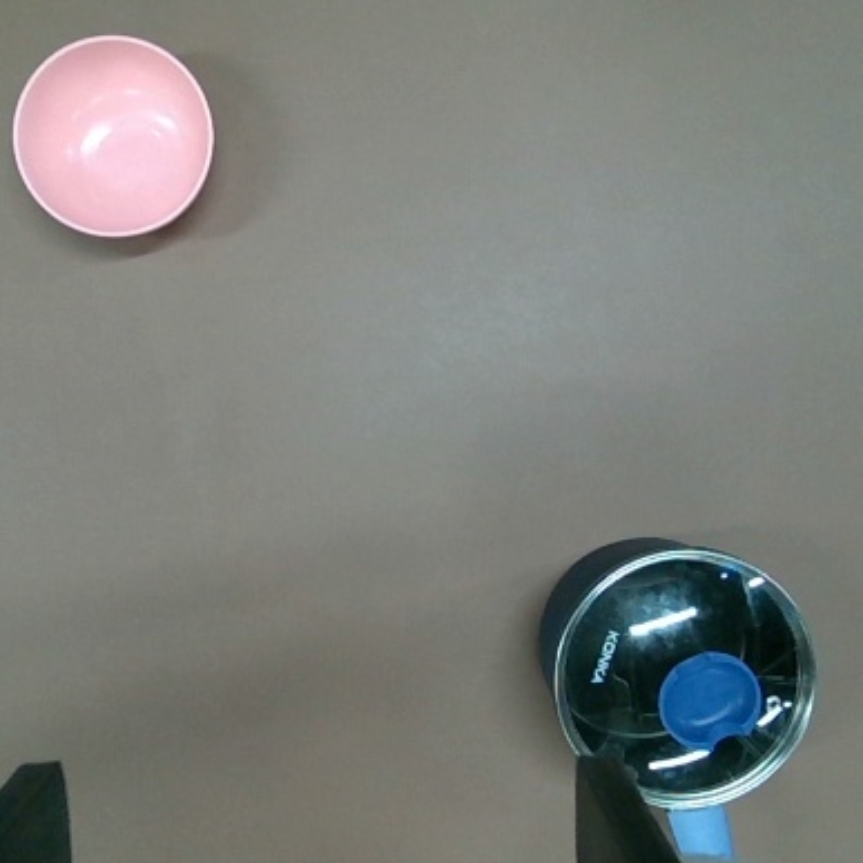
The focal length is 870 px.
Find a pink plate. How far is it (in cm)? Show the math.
Position in the image: (114, 132)
Edge pixels: (113, 36), (113, 235)
Size in the image = 235 - 36 = 199 px
Actual size ≈ 13.5 cm
Distance from the camera = focal length · actual size / size in the image = 870 · 13.5 / 199 = 59.0 cm
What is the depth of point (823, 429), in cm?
63.9
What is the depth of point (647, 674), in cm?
56.4
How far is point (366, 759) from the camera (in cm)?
65.5
